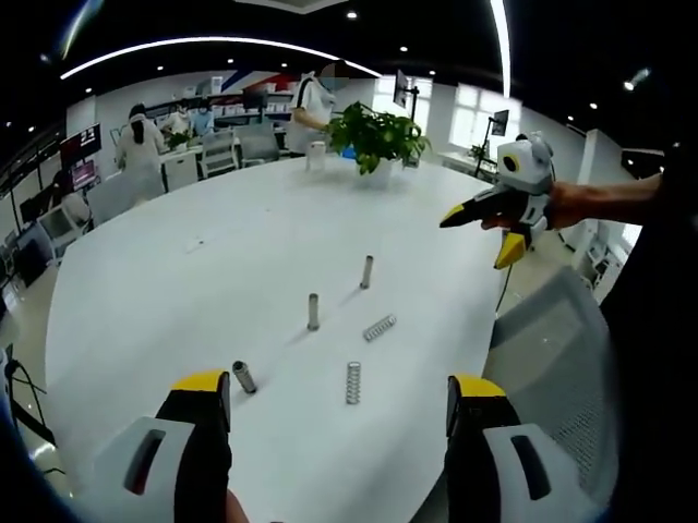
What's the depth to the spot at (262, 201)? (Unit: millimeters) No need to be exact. 664 mm.
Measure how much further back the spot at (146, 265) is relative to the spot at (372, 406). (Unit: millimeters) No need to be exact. 149 mm.
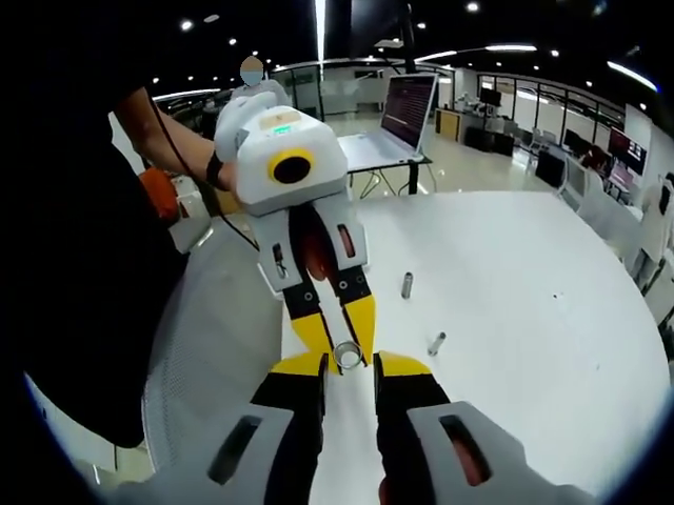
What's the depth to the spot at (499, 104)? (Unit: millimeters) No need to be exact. 2998 mm.
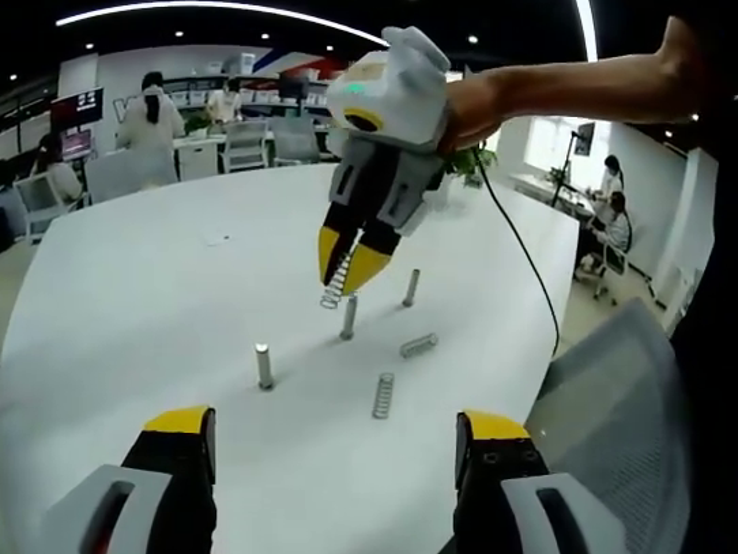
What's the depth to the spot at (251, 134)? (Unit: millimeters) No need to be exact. 2589 mm.
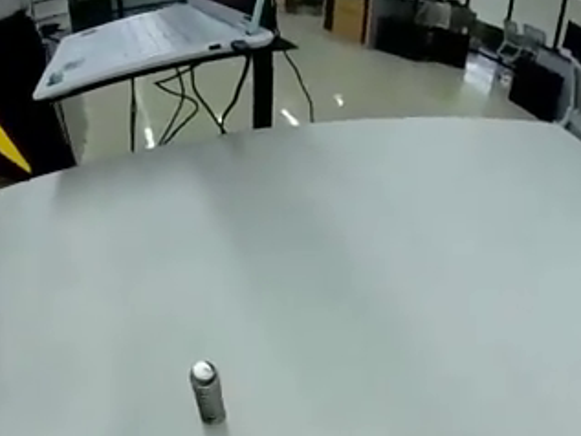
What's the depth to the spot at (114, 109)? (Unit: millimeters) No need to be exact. 2634 mm.
